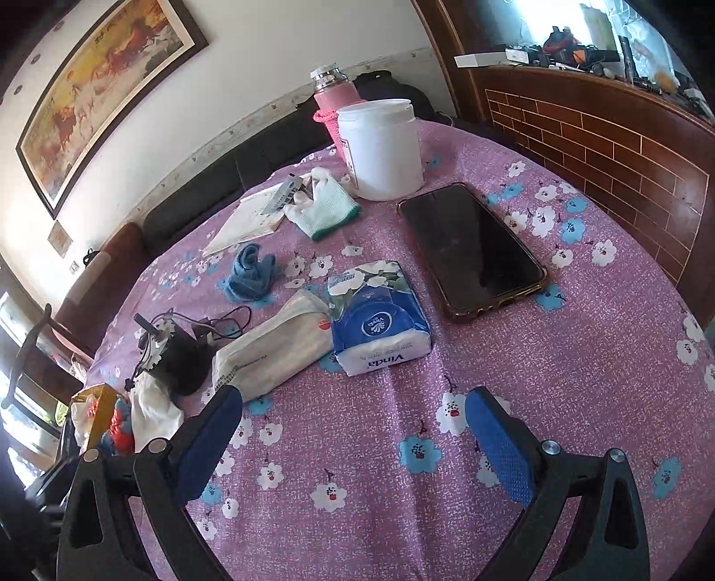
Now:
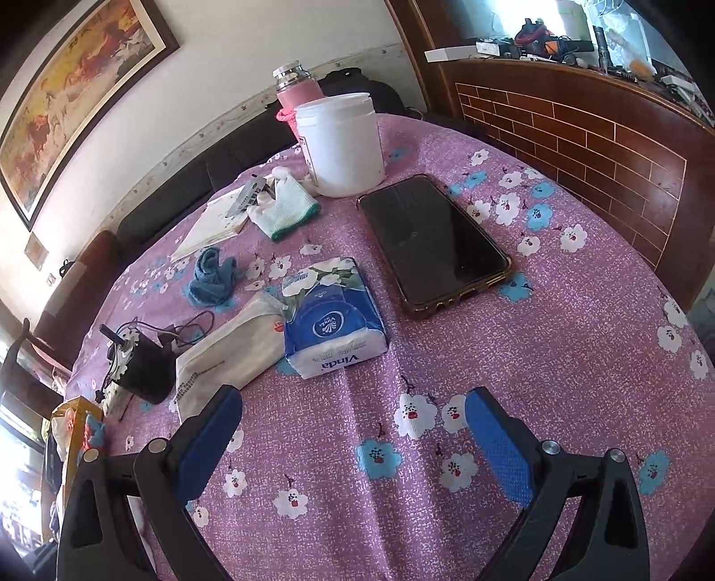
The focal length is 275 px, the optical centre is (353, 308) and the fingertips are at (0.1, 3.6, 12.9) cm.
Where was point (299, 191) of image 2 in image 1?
[339, 193]
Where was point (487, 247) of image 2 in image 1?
[524, 257]
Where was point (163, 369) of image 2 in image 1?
[195, 361]
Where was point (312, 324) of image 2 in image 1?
[361, 323]
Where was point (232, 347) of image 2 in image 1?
[275, 343]
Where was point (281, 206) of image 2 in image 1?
[321, 207]
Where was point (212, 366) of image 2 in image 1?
[253, 361]
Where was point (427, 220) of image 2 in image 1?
[467, 228]
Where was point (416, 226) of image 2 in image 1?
[456, 234]
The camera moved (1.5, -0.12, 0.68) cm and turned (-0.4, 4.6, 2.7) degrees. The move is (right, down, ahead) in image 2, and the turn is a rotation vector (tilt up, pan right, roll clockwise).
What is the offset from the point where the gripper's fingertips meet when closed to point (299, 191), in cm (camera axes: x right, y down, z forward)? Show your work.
Same point in image 1: (339, 193)
Lens distortion: too large to triangulate
Depth by eye ≈ 26.4 cm
Right of the camera ≈ -5.6 cm
Down from the camera ≈ -12.1 cm
Offset = (right, down, depth) − fingertips = (-5.6, -12.1, 26.4) − (0.1, 3.6, 12.9) = (-5.7, -15.7, 13.5) cm
Is that point where the fingertips would close? no
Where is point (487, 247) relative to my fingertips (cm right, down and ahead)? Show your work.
Same point in image 1: (524, 257)
Lens distortion: too large to triangulate
Depth by eye ≈ 16.6 cm
Right of the camera ≈ 9.1 cm
Down from the camera ≈ -4.1 cm
Offset = (right, down, depth) − fingertips = (9.1, -4.1, 16.6) − (0.1, 3.6, 12.9) = (9.0, -7.7, 3.7) cm
Is that point where the fingertips would close? no
